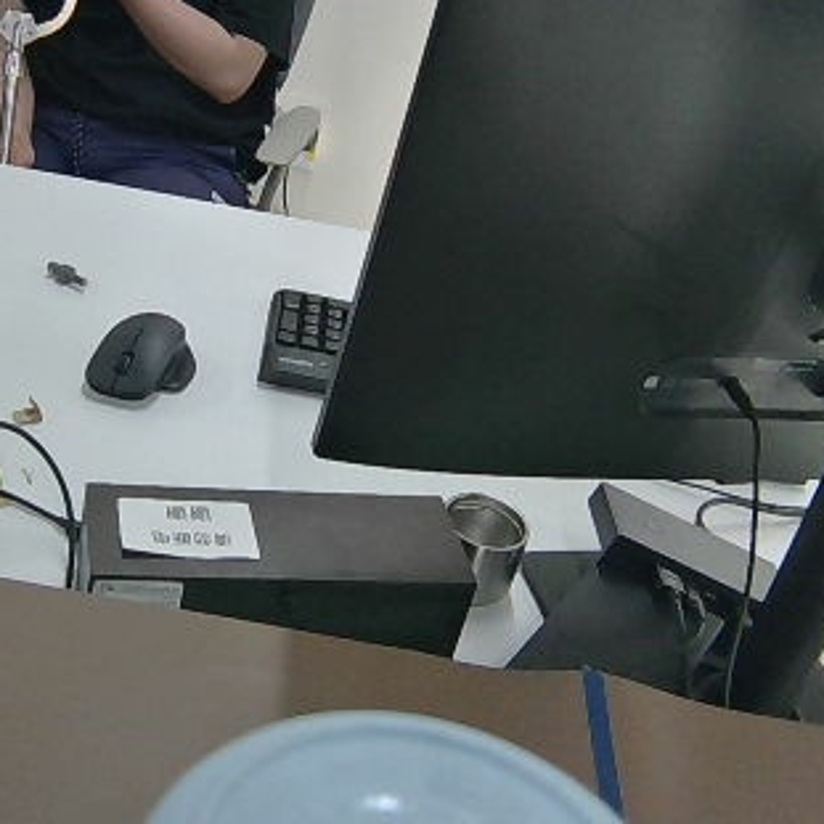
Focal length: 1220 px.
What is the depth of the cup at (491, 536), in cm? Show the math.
Real size ≈ 6.5 cm
Opposite edges: (480, 494), (506, 591)
Apparent size = √((506 − 480)² + (591 − 494)²) = 100 px
Depth = focal length × real size ÷ apparent size = 1220 × 6.5 ÷ 100 = 79.3 cm
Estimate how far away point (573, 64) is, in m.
0.554
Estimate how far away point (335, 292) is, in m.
1.132
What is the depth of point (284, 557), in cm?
70.7
